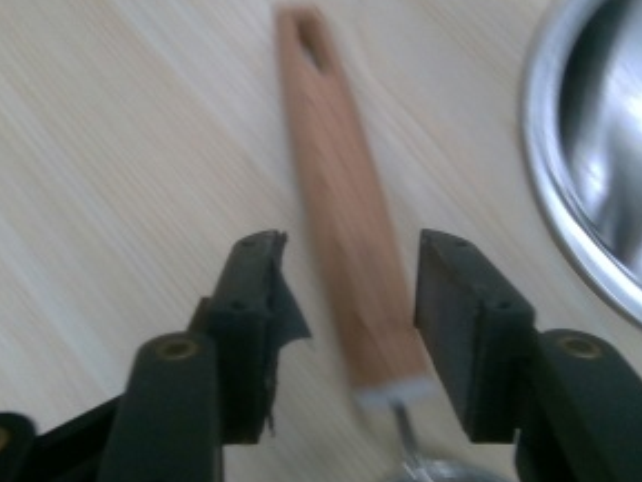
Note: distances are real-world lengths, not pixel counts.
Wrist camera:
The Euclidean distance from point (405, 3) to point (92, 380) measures 15.4 cm.
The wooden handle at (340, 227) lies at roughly 14.5 cm from the camera.
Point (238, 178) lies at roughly 15.0 cm from the camera.
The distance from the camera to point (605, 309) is 15.0 cm.
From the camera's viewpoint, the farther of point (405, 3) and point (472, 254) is point (405, 3).
